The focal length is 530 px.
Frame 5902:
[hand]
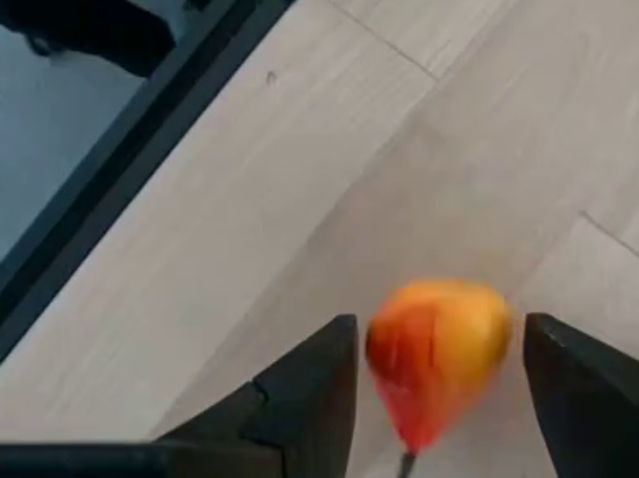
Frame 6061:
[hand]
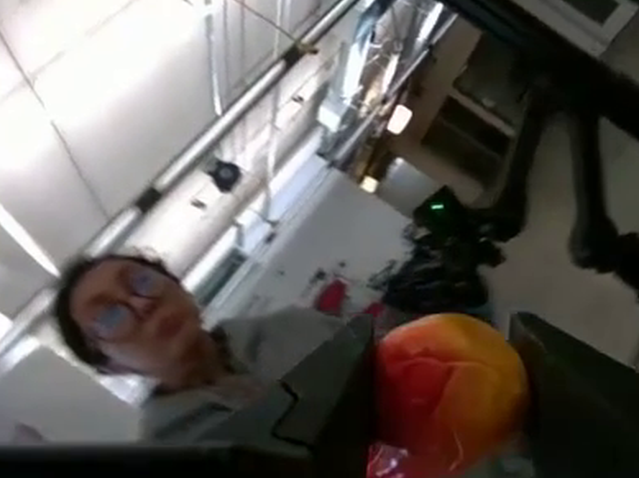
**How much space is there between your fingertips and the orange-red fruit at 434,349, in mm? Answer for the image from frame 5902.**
10 millimeters.

